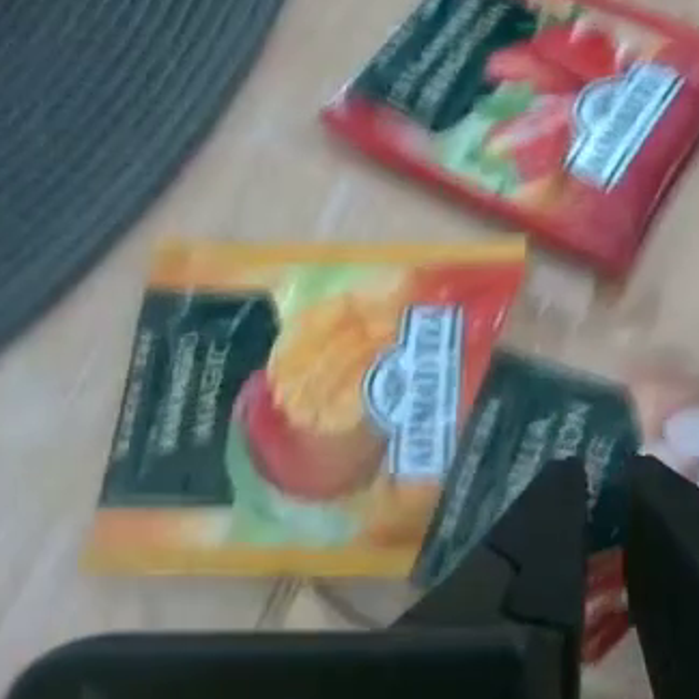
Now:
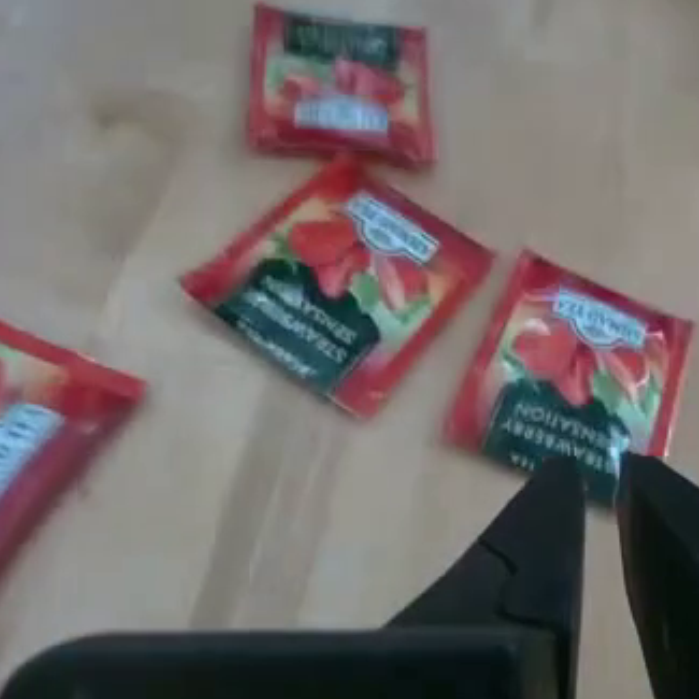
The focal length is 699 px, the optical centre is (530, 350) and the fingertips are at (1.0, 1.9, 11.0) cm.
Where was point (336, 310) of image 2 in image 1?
out of view
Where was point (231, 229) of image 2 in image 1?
out of view
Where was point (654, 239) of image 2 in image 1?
out of view
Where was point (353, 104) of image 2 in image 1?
out of view
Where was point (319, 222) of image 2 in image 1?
out of view
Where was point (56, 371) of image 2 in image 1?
[665, 37]
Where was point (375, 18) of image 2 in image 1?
out of view
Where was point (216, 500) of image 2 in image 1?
out of view
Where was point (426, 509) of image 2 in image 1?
out of view
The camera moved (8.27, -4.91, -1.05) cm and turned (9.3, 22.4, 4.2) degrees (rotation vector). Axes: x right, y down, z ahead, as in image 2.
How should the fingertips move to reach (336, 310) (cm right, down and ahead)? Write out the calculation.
In image 1: out of view, so can't triangulate
Depth ≈ 20.5 cm
Right of the camera = (x − centre x) × depth ÷ focal length = (336 − 530) × 20.5 ÷ 699 = -5.7 cm
Down from the camera = (y − centre y) × depth ÷ focal length = (310 − 350) × 20.5 ÷ 699 = -1.2 cm
Offset = (right, down, depth) − fingertips = (-5.7, -1.2, 20.5) − (1.0, 1.9, 11.0) = (-6.7, -3.1, 9.5) cm
Between the fingers? no
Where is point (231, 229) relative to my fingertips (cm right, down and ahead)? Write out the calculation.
In image 1: out of view, so can't triangulate
Depth ≈ 21.4 cm
Right of the camera = (x − centre x) × depth ÷ focal length = (231 − 530) × 21.4 ÷ 699 = -9.2 cm
Down from the camera = (y − centre y) × depth ÷ focal length = (229 − 350) × 21.4 ÷ 699 = -3.7 cm
Offset = (right, down, depth) − fingertips = (-9.2, -3.7, 21.4) − (1.0, 1.9, 11.0) = (-10.2, -5.6, 10.4) cm
Between the fingers? no
